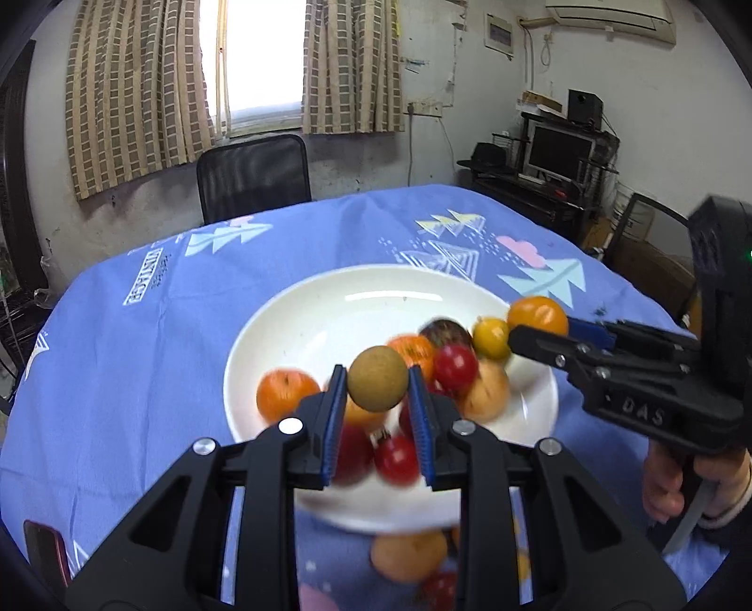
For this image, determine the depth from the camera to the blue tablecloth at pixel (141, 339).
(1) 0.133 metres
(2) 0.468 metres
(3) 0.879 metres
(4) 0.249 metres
4
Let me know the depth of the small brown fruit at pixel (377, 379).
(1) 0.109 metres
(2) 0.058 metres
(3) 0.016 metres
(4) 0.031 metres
1
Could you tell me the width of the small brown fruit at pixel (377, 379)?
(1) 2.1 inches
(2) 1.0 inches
2
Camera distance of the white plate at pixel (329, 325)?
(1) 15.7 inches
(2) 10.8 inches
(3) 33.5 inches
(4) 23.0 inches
2
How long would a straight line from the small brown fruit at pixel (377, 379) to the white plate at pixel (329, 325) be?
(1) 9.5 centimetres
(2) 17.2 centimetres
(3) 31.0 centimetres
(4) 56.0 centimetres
2
